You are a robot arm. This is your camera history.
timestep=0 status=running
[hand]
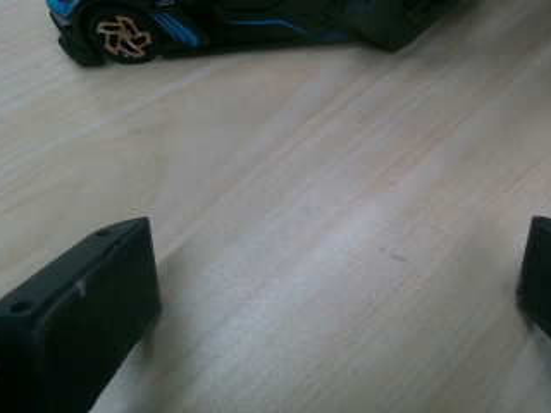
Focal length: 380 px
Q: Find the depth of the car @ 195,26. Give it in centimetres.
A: 12.9
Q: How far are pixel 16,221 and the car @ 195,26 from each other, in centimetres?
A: 8.3
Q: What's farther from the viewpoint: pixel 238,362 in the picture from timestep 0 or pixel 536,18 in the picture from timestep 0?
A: pixel 536,18 in the picture from timestep 0
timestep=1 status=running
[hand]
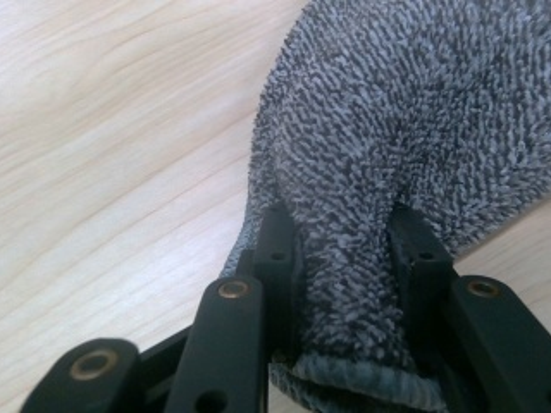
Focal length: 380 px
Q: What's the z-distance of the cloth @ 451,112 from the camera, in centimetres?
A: 9.2
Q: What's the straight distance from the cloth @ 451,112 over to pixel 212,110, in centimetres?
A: 8.4
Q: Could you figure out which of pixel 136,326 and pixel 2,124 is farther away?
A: pixel 2,124
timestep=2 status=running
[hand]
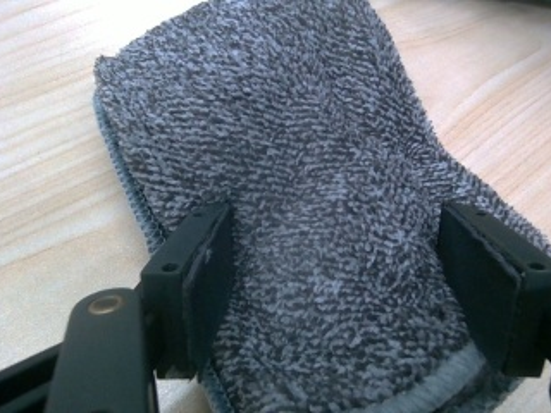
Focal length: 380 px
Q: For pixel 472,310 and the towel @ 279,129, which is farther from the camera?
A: towel @ 279,129
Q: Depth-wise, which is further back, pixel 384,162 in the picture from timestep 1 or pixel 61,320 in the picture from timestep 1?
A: pixel 61,320 in the picture from timestep 1
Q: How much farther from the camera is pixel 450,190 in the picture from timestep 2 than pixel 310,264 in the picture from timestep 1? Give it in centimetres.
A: 2.2
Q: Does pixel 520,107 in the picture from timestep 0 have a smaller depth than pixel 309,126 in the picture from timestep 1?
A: No
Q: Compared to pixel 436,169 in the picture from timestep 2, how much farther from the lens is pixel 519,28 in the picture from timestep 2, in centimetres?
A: 6.7
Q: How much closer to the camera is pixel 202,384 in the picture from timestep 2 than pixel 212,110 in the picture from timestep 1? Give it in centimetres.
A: 5.8
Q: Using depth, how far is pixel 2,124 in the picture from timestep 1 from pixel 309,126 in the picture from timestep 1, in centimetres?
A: 12.8
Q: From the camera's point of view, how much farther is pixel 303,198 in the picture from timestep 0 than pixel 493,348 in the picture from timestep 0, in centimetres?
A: 2.2
